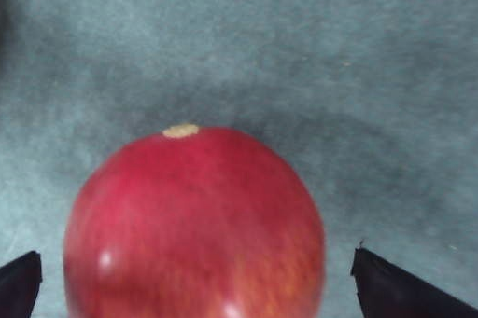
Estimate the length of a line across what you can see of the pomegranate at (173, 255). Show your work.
True size ≈ 6.9 cm
Edges: (63, 255), (324, 255)
Size in the image = 324 - 63 = 261 px
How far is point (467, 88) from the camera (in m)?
0.147
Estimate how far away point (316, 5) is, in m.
0.151
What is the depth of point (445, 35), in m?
0.146
